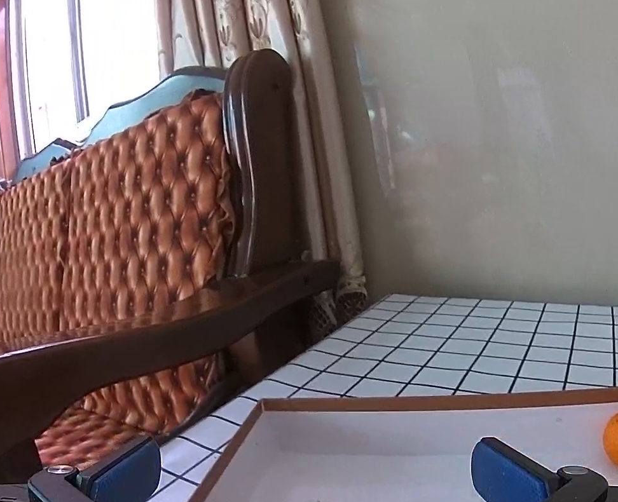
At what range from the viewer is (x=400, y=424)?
0.299m

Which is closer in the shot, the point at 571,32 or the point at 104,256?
the point at 571,32

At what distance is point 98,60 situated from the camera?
1.283 m

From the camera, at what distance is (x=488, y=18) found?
603 millimetres

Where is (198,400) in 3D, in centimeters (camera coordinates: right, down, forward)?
(-16.0, 21.0, 64.6)

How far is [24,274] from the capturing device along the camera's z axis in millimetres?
1050

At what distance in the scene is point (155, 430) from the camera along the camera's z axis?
28.29 inches

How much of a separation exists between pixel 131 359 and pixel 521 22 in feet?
2.151

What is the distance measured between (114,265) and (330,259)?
0.384 m

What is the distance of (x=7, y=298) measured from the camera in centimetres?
111.2

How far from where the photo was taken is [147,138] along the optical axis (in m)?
0.773

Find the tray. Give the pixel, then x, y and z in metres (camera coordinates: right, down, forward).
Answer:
(446, 405), at (0.091, 0.100, 0.293)

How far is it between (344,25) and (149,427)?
29.39 inches

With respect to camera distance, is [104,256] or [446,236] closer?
[446,236]

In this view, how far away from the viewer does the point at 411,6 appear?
2.173ft

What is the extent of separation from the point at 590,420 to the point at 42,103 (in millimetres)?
1908

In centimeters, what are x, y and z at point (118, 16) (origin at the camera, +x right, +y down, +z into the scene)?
(-54.7, -70.7, 119.4)

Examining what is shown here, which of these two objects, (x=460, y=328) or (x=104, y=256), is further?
(x=104, y=256)
